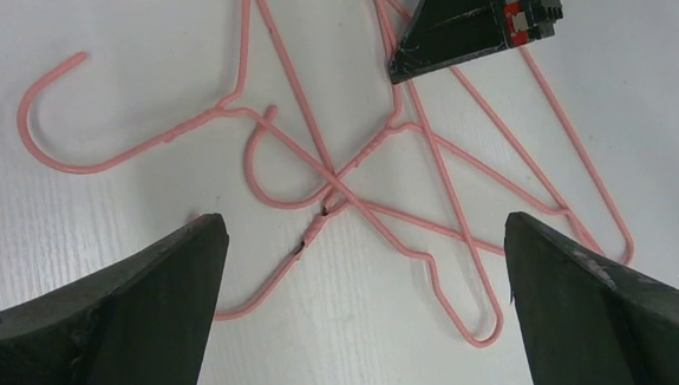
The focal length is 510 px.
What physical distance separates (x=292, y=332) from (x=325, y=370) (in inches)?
1.23

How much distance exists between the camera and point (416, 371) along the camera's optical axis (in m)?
0.33

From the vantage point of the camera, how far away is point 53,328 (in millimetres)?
75

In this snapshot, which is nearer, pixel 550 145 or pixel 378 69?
pixel 378 69

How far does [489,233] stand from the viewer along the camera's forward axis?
34.8 centimetres

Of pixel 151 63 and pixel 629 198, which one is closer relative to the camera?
pixel 151 63

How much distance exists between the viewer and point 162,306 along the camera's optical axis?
10.6 cm

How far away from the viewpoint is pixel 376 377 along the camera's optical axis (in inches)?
12.59

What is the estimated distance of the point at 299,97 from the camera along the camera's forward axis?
303 mm

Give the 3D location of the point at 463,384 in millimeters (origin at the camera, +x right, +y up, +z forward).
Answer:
(82, -126, 340)

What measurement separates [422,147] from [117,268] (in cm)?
25.1

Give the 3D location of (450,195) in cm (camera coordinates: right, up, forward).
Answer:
(7.4, -0.2, 33.7)

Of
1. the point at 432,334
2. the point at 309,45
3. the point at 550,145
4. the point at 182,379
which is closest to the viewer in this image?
the point at 182,379

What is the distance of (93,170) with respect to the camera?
0.877 feet

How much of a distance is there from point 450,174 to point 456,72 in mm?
69

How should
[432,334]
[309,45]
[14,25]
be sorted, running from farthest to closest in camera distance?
[432,334]
[309,45]
[14,25]

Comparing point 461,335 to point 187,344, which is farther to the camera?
point 461,335

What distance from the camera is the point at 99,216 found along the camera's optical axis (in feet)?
0.88

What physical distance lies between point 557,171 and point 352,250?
171mm

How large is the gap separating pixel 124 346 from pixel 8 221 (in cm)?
20.5

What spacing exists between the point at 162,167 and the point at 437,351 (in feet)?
0.67

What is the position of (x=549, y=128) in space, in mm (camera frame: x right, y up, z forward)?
(156, 48, 367)

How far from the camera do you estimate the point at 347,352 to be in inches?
12.34
